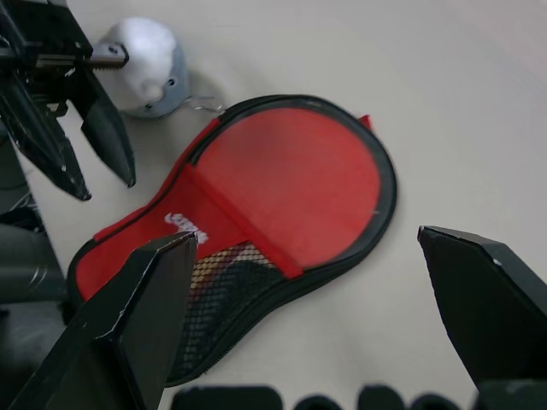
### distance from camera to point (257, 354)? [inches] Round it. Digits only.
9

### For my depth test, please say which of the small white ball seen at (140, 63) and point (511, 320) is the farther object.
small white ball seen at (140, 63)

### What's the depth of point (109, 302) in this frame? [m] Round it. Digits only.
0.06

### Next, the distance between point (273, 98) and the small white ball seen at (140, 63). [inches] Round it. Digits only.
5

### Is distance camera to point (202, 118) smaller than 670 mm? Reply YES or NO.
YES

